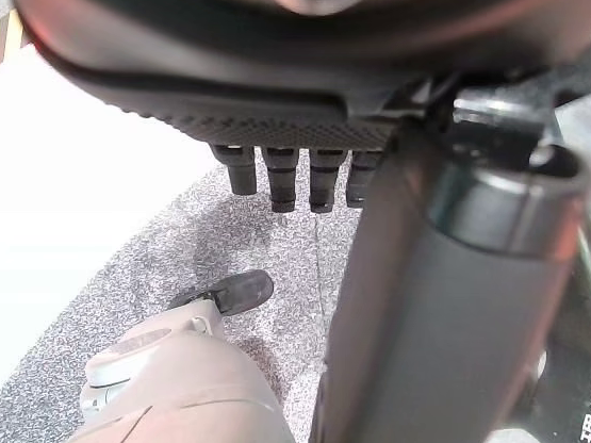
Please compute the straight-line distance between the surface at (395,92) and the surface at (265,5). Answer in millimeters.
27
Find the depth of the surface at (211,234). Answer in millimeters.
616
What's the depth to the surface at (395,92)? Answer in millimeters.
61
